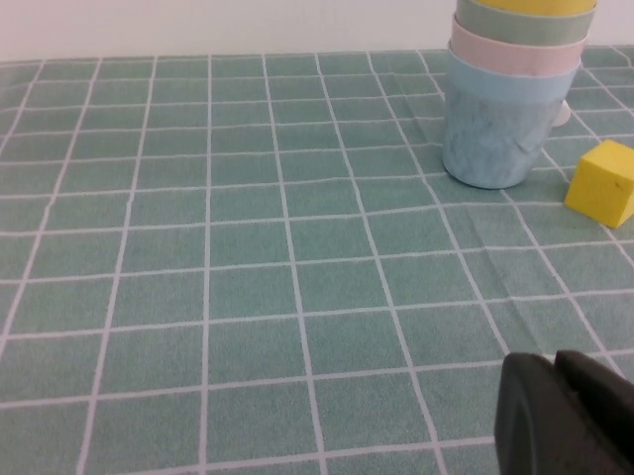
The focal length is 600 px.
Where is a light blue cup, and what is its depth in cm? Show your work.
Pixel: (500, 116)
Edges: (446, 115), (550, 130)
Apparent size = √((550 - 446)² + (130 - 115)²) = 105 px
Physical size ≈ 6.5 cm
Distance = focal length × physical size / apparent size = 600 × 6.5 / 105 = 37.1 cm
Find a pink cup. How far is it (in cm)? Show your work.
Pixel: (496, 56)
Edges: (451, 41), (578, 59)
Apparent size = √((578 - 451)² + (59 - 41)²) = 128 px
Physical size ≈ 7.3 cm
Distance = focal length × physical size / apparent size = 600 × 7.3 / 128 = 34.2 cm
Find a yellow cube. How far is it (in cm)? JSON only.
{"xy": [601, 187], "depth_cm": 36.7}
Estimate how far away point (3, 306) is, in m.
0.31
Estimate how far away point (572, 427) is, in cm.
8.5
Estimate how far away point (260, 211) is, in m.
0.38
